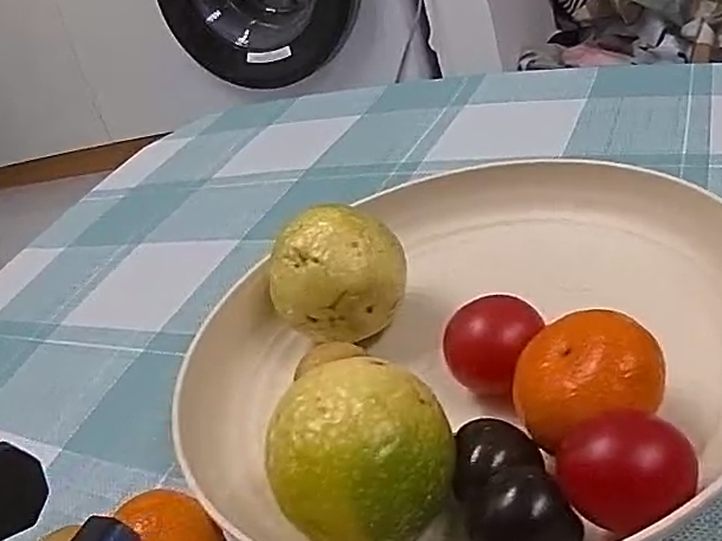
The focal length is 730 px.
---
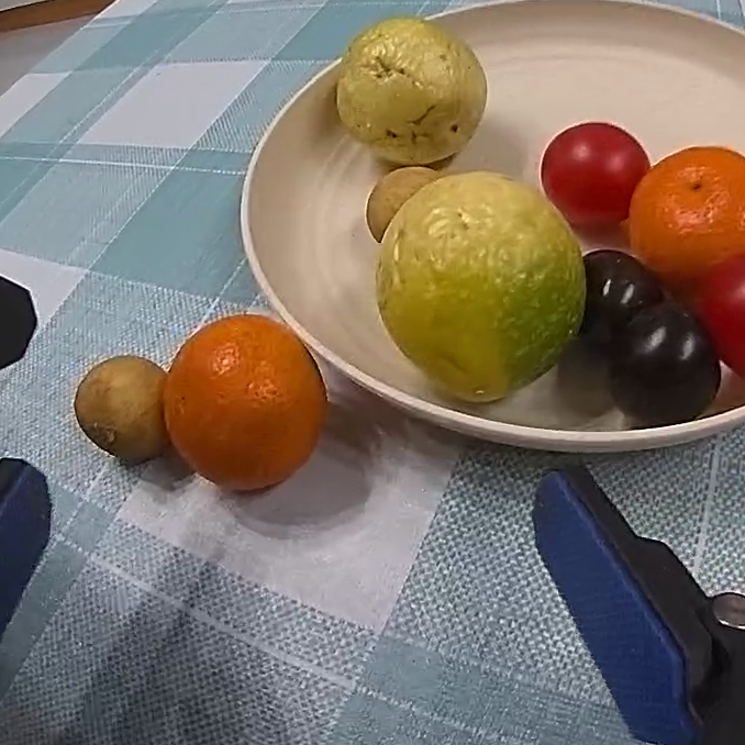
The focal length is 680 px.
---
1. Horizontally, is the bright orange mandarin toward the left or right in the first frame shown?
right
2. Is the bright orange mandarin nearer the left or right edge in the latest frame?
left
